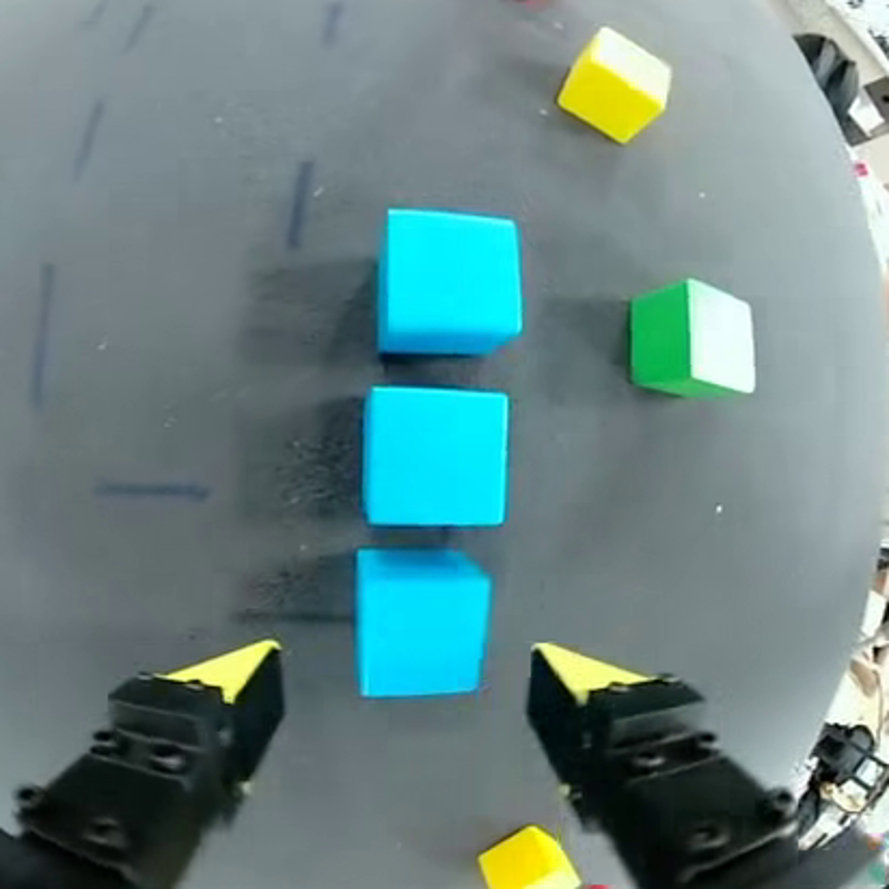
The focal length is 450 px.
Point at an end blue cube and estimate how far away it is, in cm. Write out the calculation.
Pixel: (421, 622)
Edges: (354, 623), (488, 623)
Size in the image = 488 − 354 = 134 px
Actual size ≈ 3.2 cm
Distance = focal length × actual size / size in the image = 450 × 3.2 / 134 = 10.7 cm
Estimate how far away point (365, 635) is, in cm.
10.1
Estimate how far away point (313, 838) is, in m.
0.138
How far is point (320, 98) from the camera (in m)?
0.108
